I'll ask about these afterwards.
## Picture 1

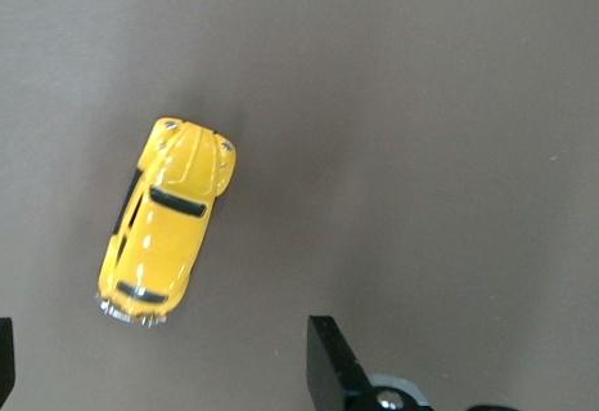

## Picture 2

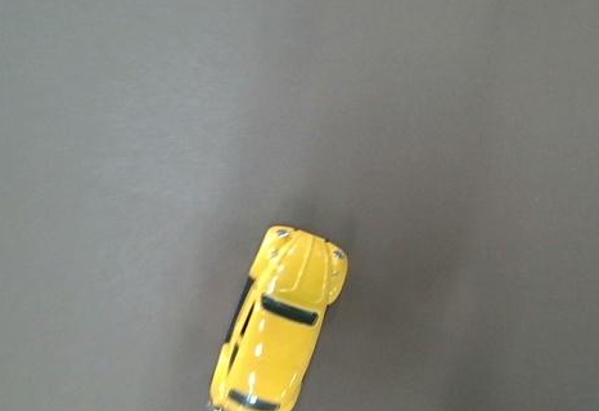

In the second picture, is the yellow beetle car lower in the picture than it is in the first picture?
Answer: yes
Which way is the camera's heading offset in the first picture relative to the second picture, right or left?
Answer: right
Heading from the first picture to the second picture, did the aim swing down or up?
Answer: up
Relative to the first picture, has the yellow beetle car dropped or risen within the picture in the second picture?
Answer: dropped
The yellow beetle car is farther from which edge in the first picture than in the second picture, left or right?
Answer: right
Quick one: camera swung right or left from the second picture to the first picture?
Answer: right
